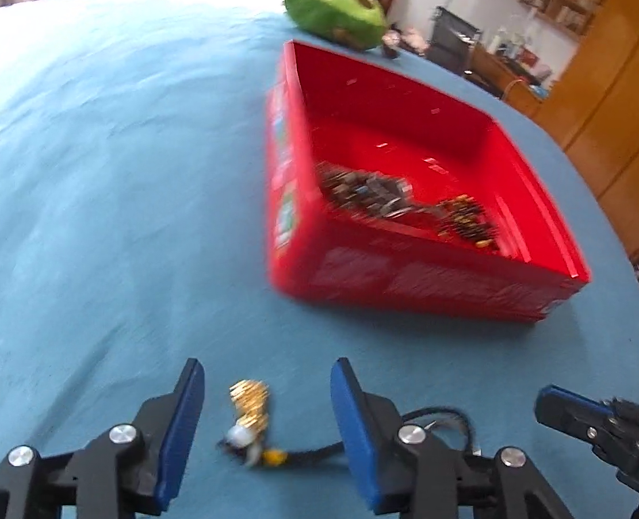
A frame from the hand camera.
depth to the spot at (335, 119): 34 cm
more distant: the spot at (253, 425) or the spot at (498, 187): The spot at (498, 187)
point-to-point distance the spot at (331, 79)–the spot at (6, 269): 31 cm
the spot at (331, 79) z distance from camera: 31 cm
